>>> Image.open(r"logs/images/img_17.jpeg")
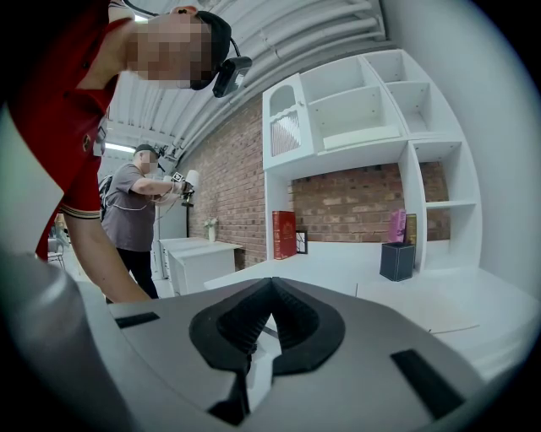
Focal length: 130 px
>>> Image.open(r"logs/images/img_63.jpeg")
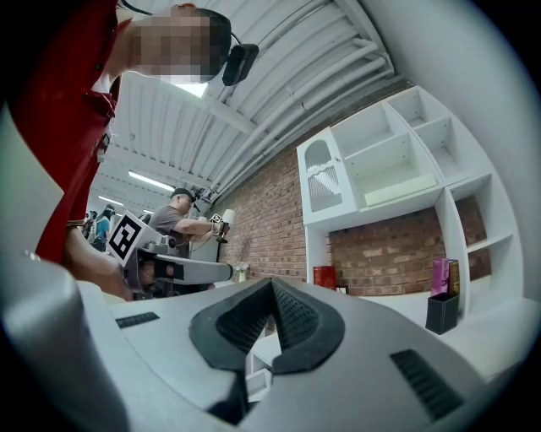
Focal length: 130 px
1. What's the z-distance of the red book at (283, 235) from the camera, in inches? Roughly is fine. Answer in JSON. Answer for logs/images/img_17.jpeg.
{"answer_in": 28}
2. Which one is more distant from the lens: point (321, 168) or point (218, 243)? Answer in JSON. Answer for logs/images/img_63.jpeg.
{"answer": "point (218, 243)"}
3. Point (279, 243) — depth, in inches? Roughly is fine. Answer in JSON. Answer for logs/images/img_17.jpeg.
{"answer_in": 27}
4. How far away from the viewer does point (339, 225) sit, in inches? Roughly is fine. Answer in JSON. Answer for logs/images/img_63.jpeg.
{"answer_in": 28}
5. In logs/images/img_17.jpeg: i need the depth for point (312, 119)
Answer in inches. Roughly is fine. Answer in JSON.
{"answer_in": 23}
